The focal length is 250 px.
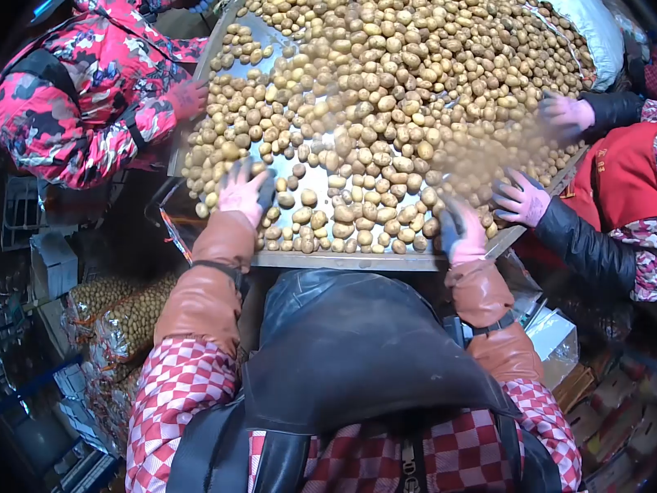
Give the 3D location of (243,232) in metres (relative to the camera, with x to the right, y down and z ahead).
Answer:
(-0.150, -0.024, 0.430)

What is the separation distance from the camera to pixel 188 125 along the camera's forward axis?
51.0 cm

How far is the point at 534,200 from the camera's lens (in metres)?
0.401

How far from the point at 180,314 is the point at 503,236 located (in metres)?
0.626

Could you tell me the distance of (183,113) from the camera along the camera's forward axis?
0.453 metres

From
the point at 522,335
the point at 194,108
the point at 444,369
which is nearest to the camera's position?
the point at 444,369

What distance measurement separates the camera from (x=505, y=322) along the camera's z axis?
0.327m

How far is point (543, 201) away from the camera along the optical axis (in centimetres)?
39.9

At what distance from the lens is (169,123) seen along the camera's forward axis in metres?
0.418

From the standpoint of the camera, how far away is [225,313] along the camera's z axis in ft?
1.117

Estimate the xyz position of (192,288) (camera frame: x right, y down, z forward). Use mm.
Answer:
(-203, 62, 333)

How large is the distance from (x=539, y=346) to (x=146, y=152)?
1337 millimetres

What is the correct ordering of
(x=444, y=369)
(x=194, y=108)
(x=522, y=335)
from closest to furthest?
1. (x=444, y=369)
2. (x=522, y=335)
3. (x=194, y=108)

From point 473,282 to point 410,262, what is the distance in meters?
0.154

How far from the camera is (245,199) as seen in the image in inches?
19.08

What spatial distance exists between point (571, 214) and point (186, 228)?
1046 millimetres

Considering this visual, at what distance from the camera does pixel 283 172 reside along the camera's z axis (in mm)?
544

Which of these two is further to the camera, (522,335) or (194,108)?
(194,108)

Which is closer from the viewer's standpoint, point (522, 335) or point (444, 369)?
point (444, 369)

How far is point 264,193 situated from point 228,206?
0.267 ft

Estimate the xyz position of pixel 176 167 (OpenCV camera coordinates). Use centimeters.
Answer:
(-39.1, -19.9, 53.7)

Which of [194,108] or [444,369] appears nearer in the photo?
[444,369]

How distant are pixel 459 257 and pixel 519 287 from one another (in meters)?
0.614
